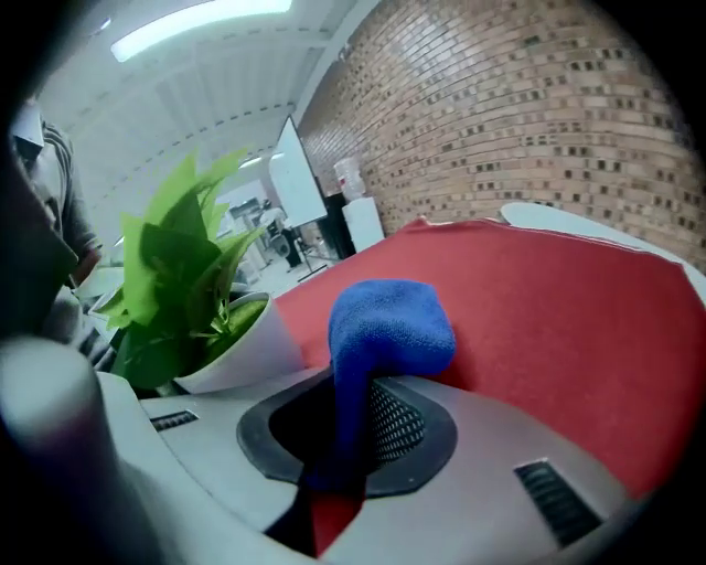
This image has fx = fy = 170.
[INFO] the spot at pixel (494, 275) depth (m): 0.182
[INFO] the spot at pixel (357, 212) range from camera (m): 1.889
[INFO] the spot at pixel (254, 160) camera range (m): 3.297
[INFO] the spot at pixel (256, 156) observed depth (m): 3.726
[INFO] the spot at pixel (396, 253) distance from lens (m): 0.341
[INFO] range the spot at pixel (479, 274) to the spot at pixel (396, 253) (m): 0.173
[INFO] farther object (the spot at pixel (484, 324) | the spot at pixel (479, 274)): spot at pixel (479, 274)
